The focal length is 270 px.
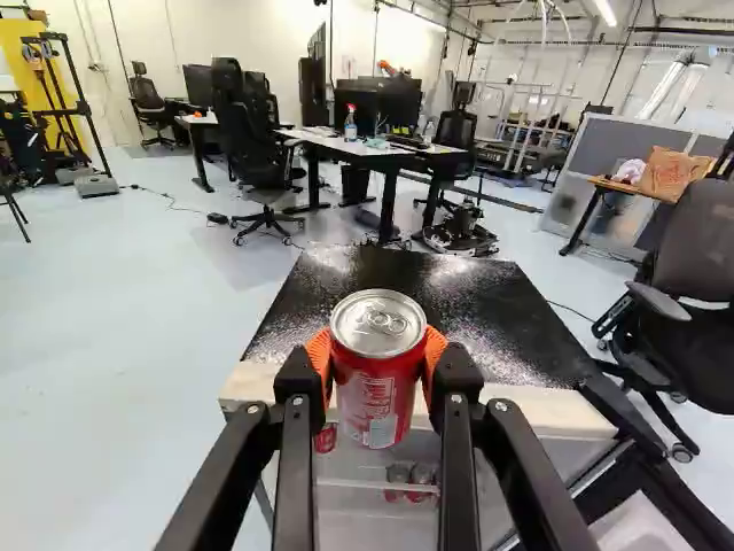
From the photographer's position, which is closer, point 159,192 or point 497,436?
point 497,436

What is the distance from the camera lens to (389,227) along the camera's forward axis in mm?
2322

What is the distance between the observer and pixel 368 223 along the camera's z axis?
286.8 centimetres

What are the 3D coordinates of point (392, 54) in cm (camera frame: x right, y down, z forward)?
(31.6, -502.8, 586.6)

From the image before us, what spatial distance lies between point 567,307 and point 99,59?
6688mm

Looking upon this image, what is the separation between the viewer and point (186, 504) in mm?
85

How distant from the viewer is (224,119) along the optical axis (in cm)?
169.2

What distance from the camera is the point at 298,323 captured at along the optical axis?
0.383 metres

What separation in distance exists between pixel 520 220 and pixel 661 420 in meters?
2.884

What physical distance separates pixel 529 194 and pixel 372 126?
379.7 centimetres

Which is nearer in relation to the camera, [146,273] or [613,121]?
[146,273]

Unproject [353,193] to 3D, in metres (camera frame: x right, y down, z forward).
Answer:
(-0.301, -1.154, 3.384)

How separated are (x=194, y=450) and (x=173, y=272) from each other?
1.315 meters

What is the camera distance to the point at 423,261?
0.574m

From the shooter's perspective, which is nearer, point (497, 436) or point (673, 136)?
point (497, 436)

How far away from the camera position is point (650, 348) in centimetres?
101.6

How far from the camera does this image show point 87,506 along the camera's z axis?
0.774 m
